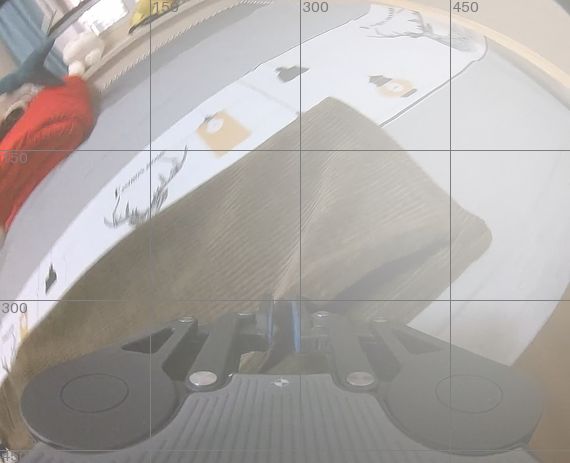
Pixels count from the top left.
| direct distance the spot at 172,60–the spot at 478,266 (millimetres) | 945 |
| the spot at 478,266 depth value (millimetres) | 169 |
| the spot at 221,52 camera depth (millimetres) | 543 |
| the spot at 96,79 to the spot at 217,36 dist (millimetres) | 731 |
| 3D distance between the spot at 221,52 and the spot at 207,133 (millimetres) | 362 |
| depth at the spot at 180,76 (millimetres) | 556 |
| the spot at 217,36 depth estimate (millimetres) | 646 |
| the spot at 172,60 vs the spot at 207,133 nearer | spot at 207,133 |
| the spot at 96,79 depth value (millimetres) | 861 |
